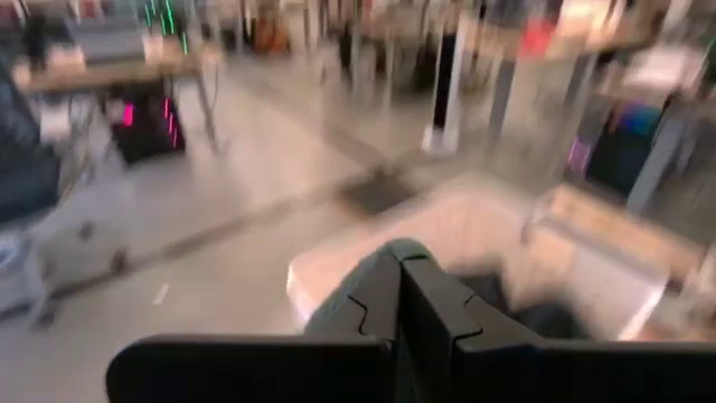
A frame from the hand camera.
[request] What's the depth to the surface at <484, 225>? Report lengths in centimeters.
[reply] Roughly 60.8 cm
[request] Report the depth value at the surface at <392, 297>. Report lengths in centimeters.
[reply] Roughly 7.5 cm
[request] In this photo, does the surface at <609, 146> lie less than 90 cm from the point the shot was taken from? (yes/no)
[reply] No
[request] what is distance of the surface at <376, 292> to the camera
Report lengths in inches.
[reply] Roughly 3.0 in
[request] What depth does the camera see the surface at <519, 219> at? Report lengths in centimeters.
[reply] Roughly 56.9 cm
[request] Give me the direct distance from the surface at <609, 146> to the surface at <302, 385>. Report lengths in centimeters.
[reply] Roughly 282.5 cm
